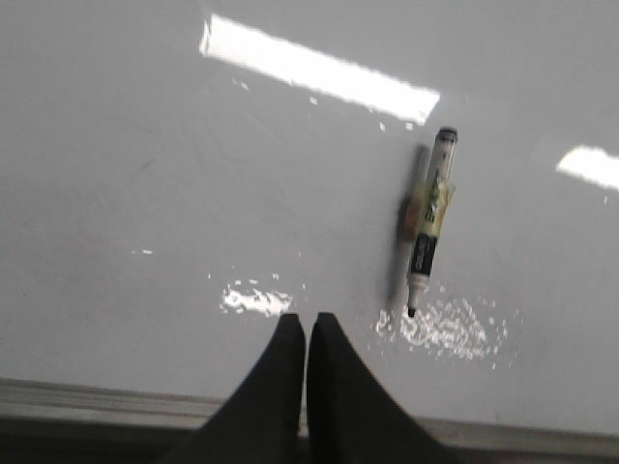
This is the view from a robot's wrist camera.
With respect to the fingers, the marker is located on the right.
